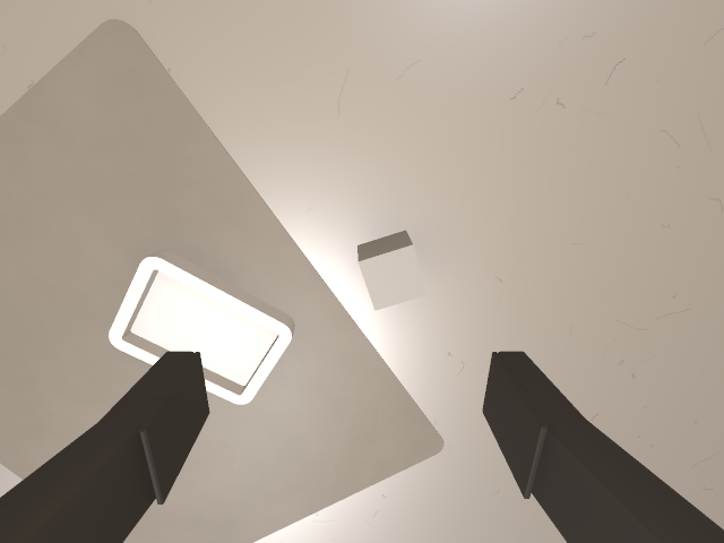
Does the cube near (x=390, y=270) fall at a range of less than 10 cm from the camera? Return a boolean.
=> False
Relative to the camera, is the spot at (x=386, y=487) nearer than the spot at (x=8, y=72)? Return a boolean.
=> False
How far does the tray near (x=201, y=325) lie from the point of view of this shot?
=> 21.9 cm.
